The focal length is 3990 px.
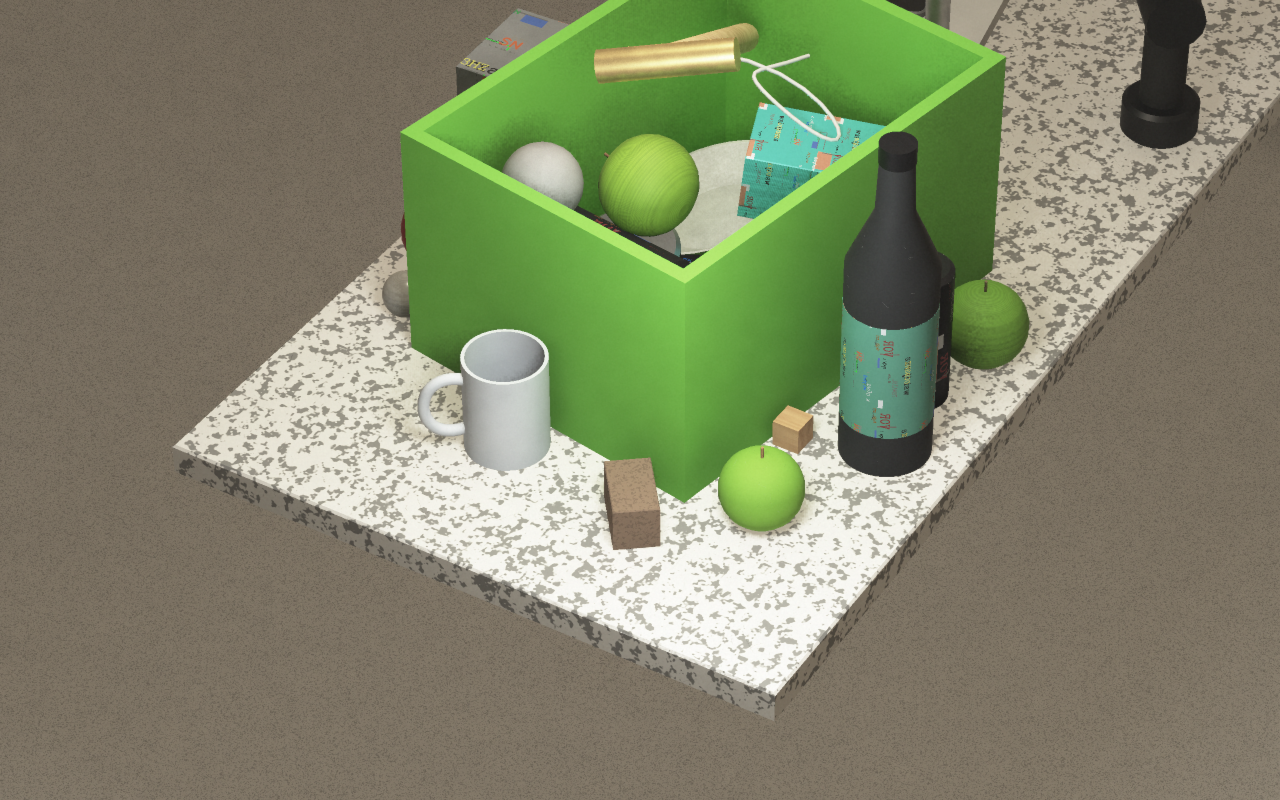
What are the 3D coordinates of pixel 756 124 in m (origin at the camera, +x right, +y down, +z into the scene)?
(0.096, -0.227, 3.290)

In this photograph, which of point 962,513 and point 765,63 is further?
point 962,513

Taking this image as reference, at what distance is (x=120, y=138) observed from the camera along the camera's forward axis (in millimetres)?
4887

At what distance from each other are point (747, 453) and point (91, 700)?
1.225 meters

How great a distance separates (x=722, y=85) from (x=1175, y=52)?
396mm

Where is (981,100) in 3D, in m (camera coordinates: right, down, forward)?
(0.278, -0.244, 3.257)

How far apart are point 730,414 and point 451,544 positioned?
0.801ft

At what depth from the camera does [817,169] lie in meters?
3.257

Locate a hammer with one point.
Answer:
(677, 56)

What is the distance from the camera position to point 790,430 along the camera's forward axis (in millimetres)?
3200

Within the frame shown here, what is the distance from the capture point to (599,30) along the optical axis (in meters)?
3.309

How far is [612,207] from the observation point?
3.175 meters

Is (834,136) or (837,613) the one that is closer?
(837,613)

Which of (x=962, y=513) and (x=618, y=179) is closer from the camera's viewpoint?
(x=618, y=179)

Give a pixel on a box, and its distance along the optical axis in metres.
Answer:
(632, 503), 3.105 metres

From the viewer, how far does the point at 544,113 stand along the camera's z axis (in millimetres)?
3299

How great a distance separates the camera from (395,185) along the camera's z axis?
15.780 ft

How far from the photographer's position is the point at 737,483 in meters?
3.103

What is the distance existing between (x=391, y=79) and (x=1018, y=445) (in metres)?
1.020
